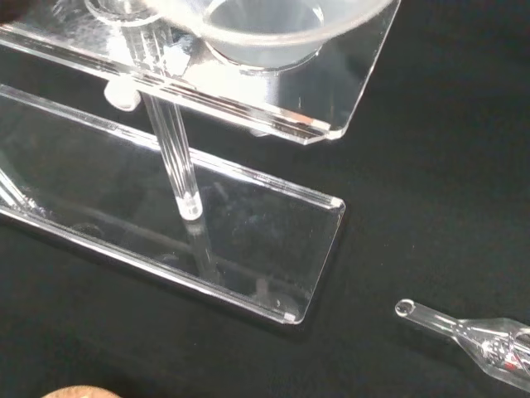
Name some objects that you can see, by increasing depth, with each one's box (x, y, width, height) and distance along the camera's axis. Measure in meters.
1. clear plastic funnel: [143, 0, 248, 69]; 0.184 m
2. clear glass tube: [143, 95, 60, 126]; 0.258 m
3. clear glass tube: [395, 299, 135, 93]; 0.299 m
4. clear acrylic rack: [0, 0, 399, 324]; 0.343 m

